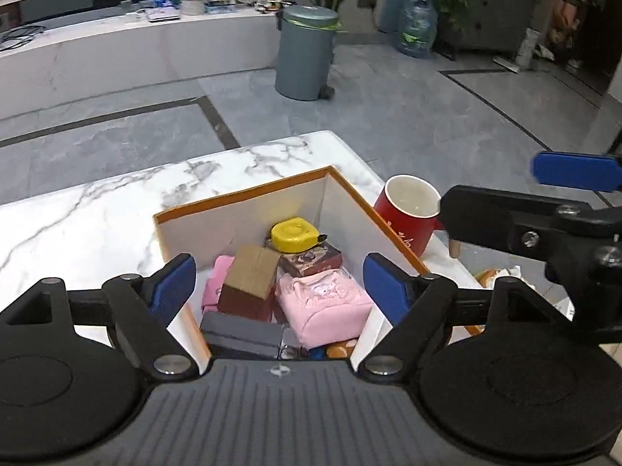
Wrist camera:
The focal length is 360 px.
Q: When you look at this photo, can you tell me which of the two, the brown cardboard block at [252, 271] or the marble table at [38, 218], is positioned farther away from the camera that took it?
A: marble table
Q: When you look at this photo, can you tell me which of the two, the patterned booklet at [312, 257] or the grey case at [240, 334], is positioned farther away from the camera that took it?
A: patterned booklet
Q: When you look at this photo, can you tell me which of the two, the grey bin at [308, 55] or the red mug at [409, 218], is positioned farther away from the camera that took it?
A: grey bin
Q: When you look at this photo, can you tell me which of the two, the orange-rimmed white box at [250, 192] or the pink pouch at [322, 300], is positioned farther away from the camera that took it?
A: orange-rimmed white box
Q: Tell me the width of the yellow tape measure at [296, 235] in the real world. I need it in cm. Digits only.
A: 5.1
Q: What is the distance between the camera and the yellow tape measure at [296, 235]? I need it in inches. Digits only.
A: 14.7
